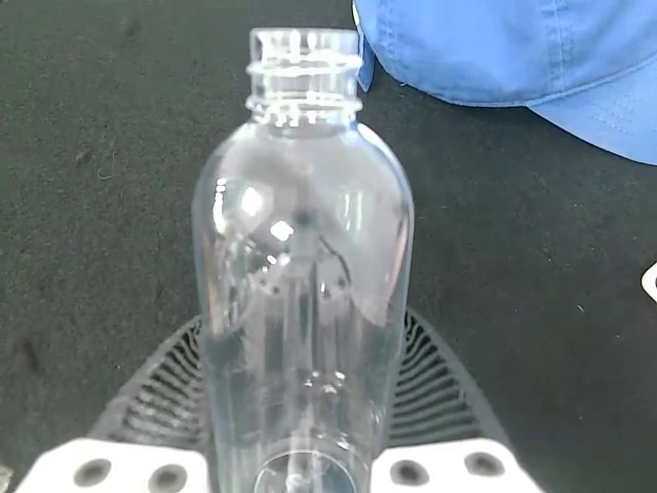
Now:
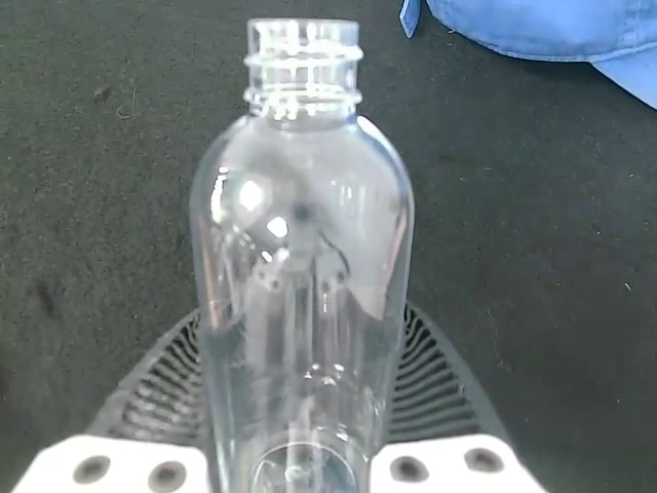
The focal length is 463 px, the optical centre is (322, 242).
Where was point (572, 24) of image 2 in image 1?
[506, 74]
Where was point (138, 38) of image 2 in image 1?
[116, 105]
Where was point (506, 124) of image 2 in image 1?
[458, 166]
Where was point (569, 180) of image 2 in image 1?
[519, 213]
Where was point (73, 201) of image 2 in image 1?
[57, 260]
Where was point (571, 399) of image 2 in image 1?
[537, 420]
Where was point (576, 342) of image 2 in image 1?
[537, 365]
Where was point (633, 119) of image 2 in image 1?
[573, 154]
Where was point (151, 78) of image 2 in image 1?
[130, 140]
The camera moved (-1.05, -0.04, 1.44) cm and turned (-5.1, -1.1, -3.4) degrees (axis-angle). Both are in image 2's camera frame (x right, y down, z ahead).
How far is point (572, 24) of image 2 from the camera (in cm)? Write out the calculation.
In image 1: (506, 74)
Lens distortion: small
With the camera's turn undone = (506, 74) rotated by (5.1, 1.1, 3.4) degrees = (535, 36)
Shift in x = 535 - 572 = -37 px
Pixels from centre = 535 - 322 = 213 px
Depth = (focal length * move right - pixels from centre * move ahead) / shift = (463 * (-1.05) - 213 * 1.44) / (-37) = (-486.15 - 306.72) / (-37) = -792.87 / (-37) = 21.4 cm
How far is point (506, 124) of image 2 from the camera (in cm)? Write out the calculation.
In image 1: (458, 166)
Lens distortion: small
With the camera's turn undone = (458, 166) rotated by (5.1, 1.1, 3.4) degrees = (476, 131)
Shift in x = 476 - 506 = -30 px
Pixels from centre = 476 - 322 = 154 px
Depth = (focal length * move right - pixels from centre * move ahead) / shift = (463 * (-1.05) - 154 * 1.44) / (-30) = (-486.15 - 221.76) / (-30) = -707.91 / (-30) = 23.6 cm
